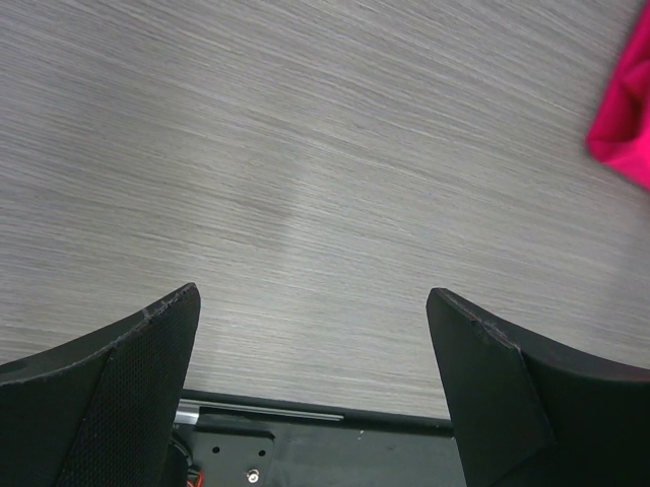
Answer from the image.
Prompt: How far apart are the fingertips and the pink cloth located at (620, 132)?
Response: 39.8 cm

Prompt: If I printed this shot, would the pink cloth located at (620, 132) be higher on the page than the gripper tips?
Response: yes

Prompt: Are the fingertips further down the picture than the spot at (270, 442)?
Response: no

